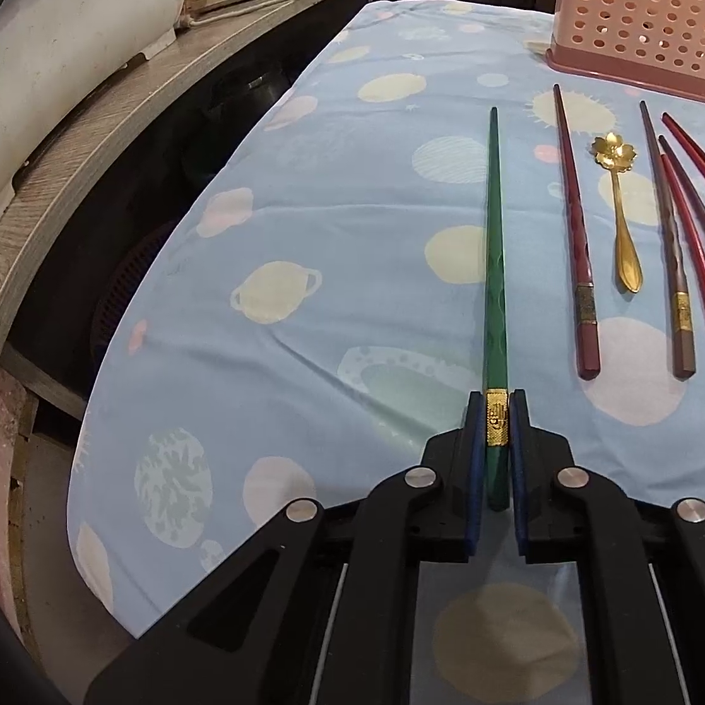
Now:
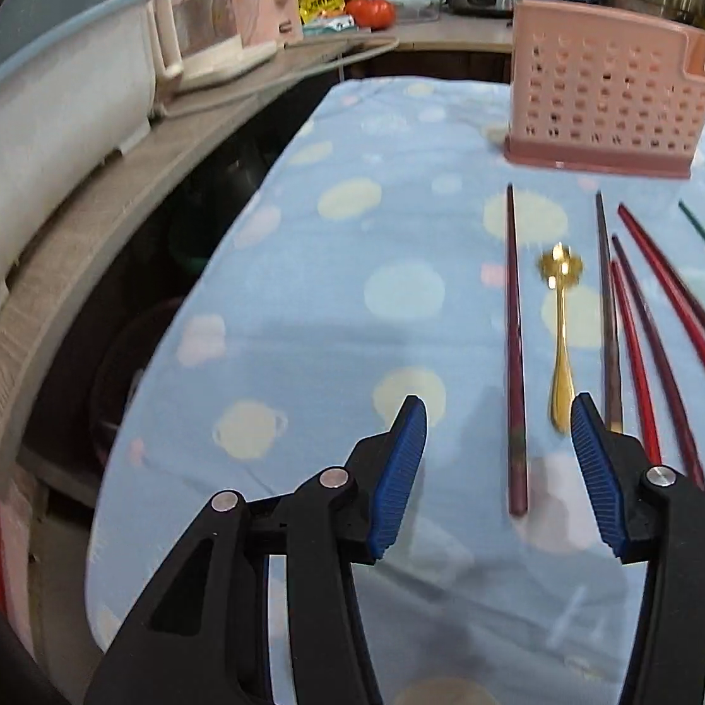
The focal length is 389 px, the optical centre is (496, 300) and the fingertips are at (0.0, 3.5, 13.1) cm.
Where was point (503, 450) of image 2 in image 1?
[569, 308]
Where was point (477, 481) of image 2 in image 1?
[541, 340]
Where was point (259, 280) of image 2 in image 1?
[293, 154]
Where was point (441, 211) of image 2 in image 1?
[489, 98]
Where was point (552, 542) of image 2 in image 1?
[628, 410]
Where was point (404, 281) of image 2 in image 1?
[454, 152]
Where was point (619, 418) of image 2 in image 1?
[684, 289]
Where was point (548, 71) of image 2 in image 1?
out of view
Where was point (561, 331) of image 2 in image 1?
[619, 205]
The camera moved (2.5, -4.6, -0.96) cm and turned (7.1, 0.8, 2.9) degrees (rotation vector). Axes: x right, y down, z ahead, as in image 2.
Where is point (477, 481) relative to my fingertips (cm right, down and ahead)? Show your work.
Same point in image 1: (541, 340)
Lens distortion: too large to triangulate
Depth by eye ≈ 15.6 cm
Right of the camera ≈ -0.8 cm
Down from the camera ≈ 7.9 cm
Offset = (right, down, depth) − fingertips = (-0.8, 7.9, 15.6) − (0.0, 3.5, 13.1) = (-0.8, 4.4, 2.5) cm
Between the fingers? no
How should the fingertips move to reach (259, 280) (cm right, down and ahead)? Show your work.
Same point in image 1: (293, 154)
Lens distortion: too large to triangulate
Depth by eye ≈ 22.7 cm
Right of the camera ≈ -16.0 cm
Down from the camera ≈ -1.4 cm
Offset = (right, down, depth) − fingertips = (-16.0, -1.4, 22.7) − (0.0, 3.5, 13.1) = (-16.0, -4.9, 9.6) cm
Between the fingers? no
